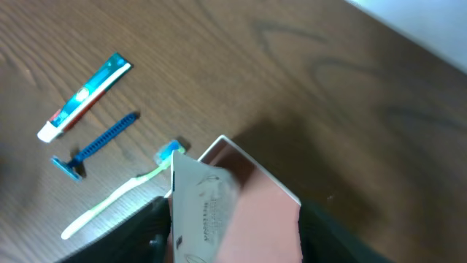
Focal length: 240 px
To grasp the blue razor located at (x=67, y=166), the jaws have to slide left.
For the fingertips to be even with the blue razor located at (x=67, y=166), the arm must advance 177 millimetres.
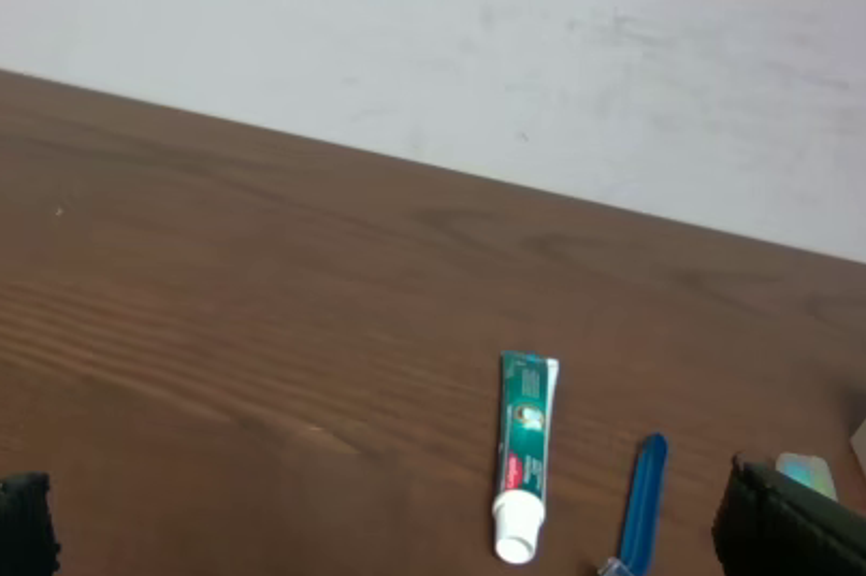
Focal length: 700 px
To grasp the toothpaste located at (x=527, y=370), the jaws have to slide right.
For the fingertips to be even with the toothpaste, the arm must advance 237 millimetres.
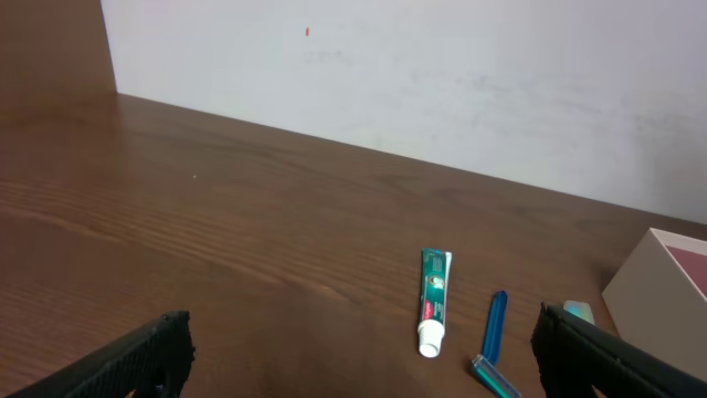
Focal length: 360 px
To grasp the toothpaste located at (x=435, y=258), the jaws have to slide right.
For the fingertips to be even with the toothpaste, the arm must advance 237 millimetres.
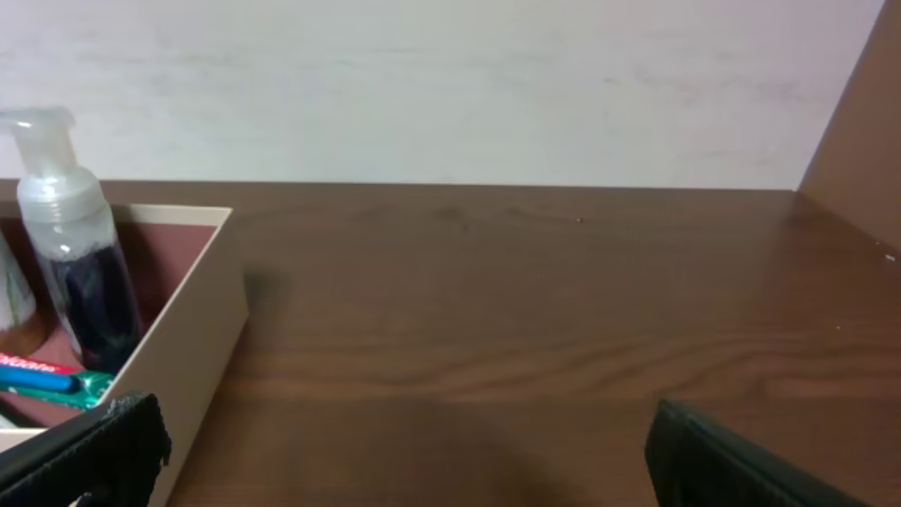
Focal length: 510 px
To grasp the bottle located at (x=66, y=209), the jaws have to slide left.
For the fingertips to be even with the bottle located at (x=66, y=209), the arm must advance 193 millimetres.
